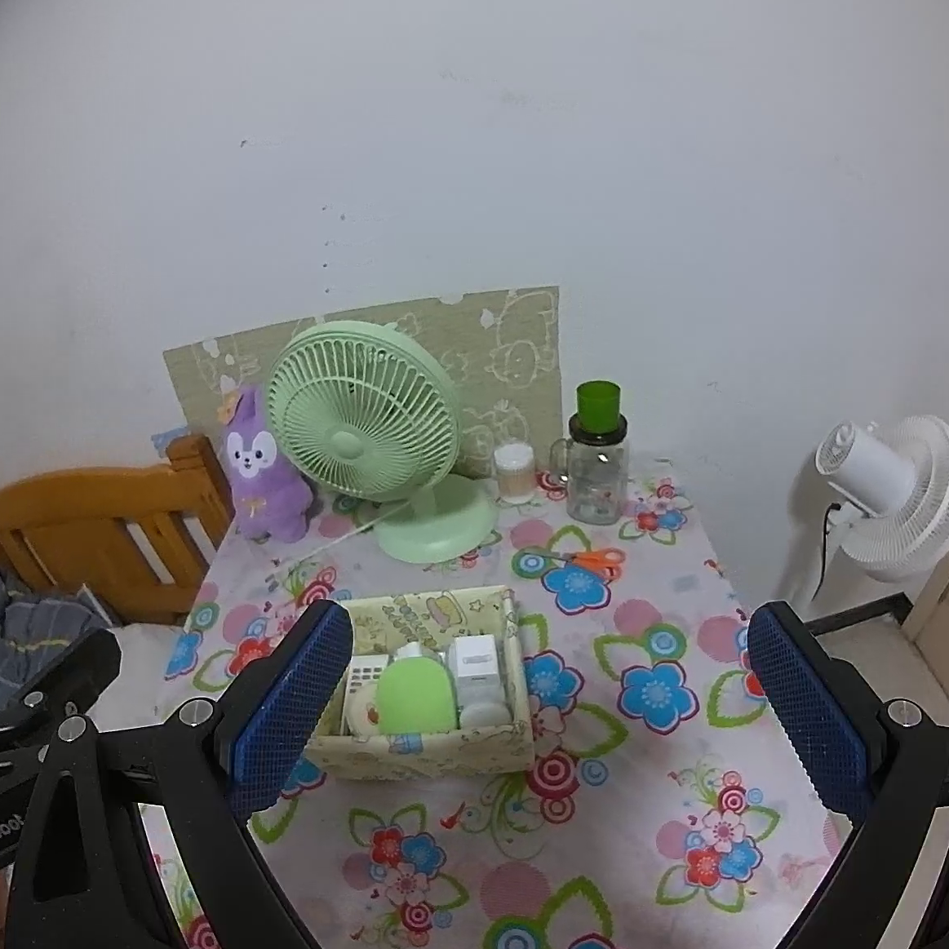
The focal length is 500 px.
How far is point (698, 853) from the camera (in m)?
0.315
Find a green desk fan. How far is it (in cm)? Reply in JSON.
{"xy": [364, 409], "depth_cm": 44.3}
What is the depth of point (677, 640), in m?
0.507
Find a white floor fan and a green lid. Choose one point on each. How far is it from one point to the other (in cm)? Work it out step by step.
White floor fan: at (908, 478), depth ≈ 64.7 cm
Green lid: at (595, 397), depth ≈ 57.7 cm
Difference across the image ≈ 52.5 cm
Depth difference = 64.7 - 57.7 = 7.0 cm
Distance = sqrt(difference across the image^2 + depth difference^2) = sqrt(52.5^2 + 7.0^2) = 53.0 cm
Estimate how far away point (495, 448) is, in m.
0.757
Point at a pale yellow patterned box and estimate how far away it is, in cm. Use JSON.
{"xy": [432, 618], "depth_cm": 46.6}
